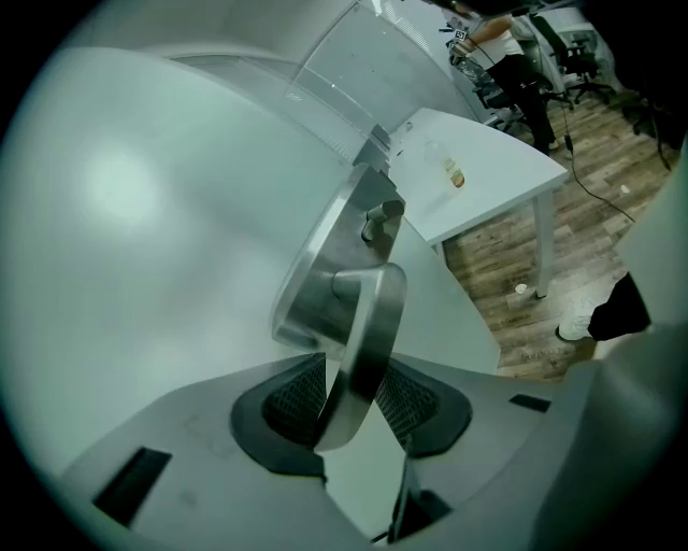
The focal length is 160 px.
What depth would a depth sensor at the camera report for point (418, 214)? No need to be exact.

~52 centimeters

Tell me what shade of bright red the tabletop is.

It's white, not red.

please estimate depth for the point at (457, 175)
No need to be exact.

~37 centimeters

What's the distance to point (412, 153) from the camera position? No need to be exact.

~86 centimeters

how far between the point at (457, 175) and point (289, 214)
No need to be exact.

~49 centimeters

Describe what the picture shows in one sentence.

A gripper's two jaws are positioned around a metal lever handle on a pale door, with a white table, office chairs and a person standing on a wood-look floor in the background.

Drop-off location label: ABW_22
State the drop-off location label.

ABW_22

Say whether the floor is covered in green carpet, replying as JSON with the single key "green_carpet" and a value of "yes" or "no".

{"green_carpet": "no"}

